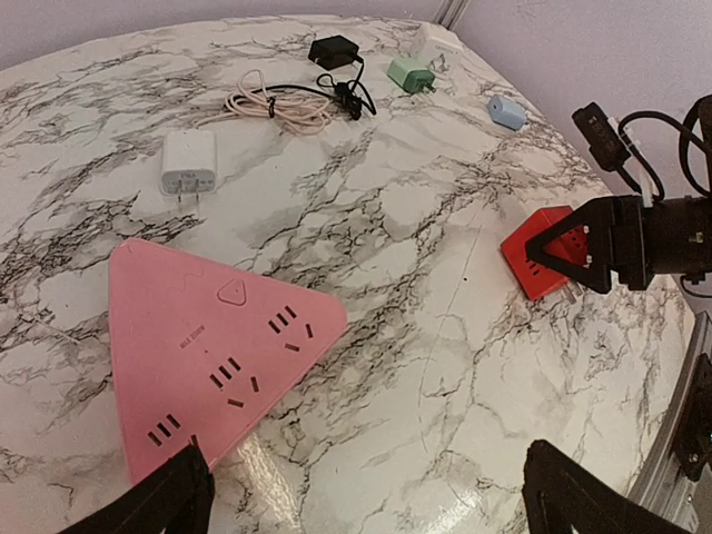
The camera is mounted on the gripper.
**Question:** If a photographer sorted just the black adapter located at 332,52 and the pink triangular socket block located at 214,339 into near and far layers, would the pink triangular socket block located at 214,339 go in the background or the foreground?
A: the background
B: the foreground
**Answer:** B

**Question:** To crop this photo so the white plug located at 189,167 stays in but the black adapter is cut off, which side should I trim from, left or right?
A: left
B: right
**Answer:** B

**Question:** After turning the picture upside down, would the pink triangular socket block located at 214,339 end up nearer the bottom edge than the black adapter?
A: no
B: yes
**Answer:** A

**Question:** Considering only the white plug and the black adapter, is the white plug in the foreground or the background?
A: the background
B: the foreground
**Answer:** B

**Question:** Poking the black adapter so it drifts toward the pink triangular socket block located at 214,339: right or left side, as the camera sees it?
A: right
B: left
**Answer:** A

**Question:** If the hand sits mid-frame, which side of it, left or right, has less room to spare because of the white plug?
A: right
B: left
**Answer:** B

